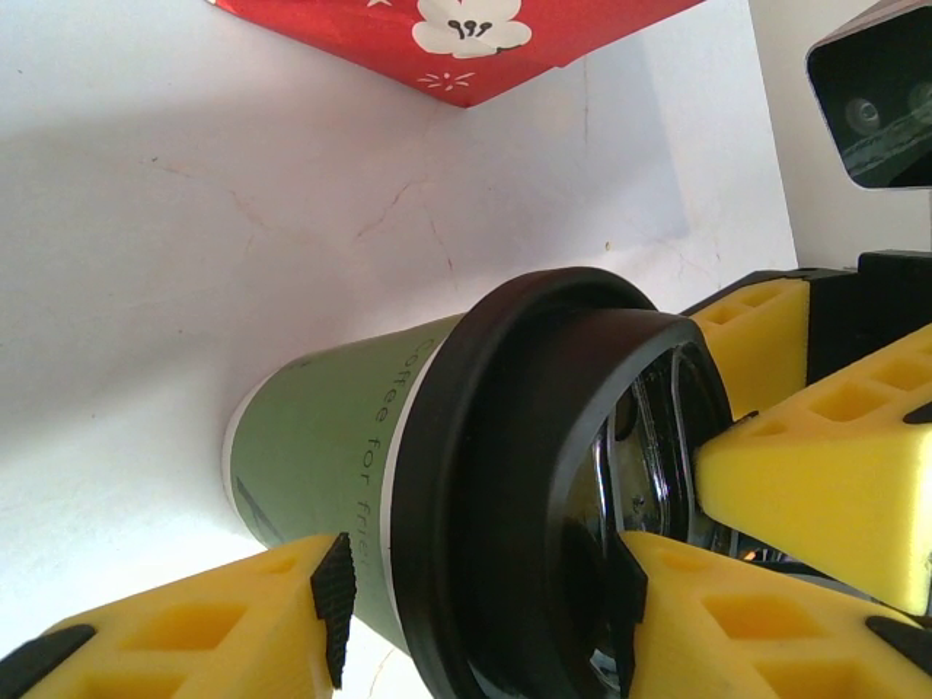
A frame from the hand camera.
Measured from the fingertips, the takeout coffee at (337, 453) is 3 cm away.
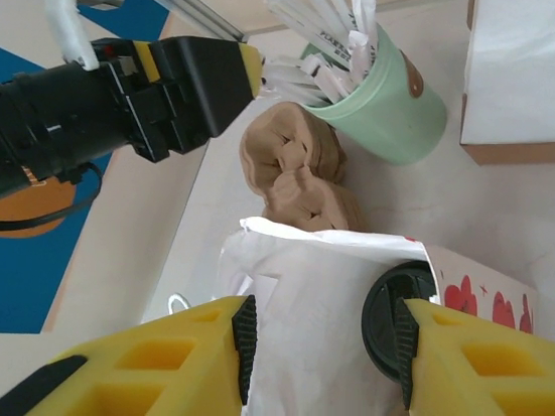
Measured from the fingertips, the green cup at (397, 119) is 33 cm away.
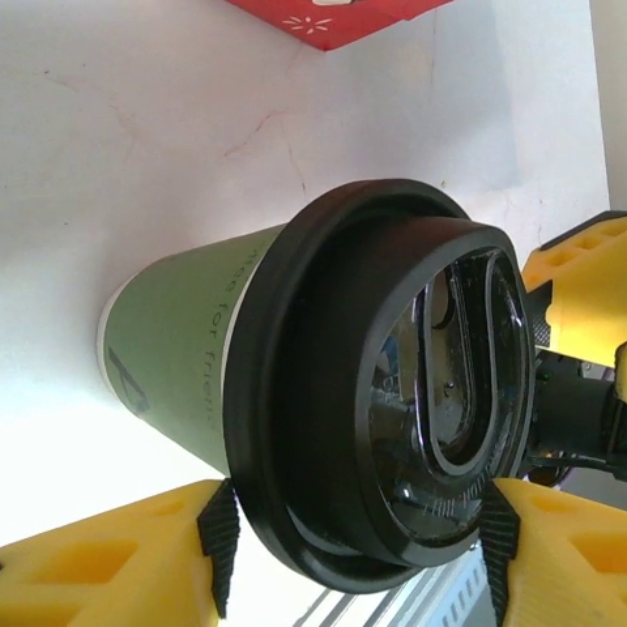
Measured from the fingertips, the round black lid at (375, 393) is 2 cm away.
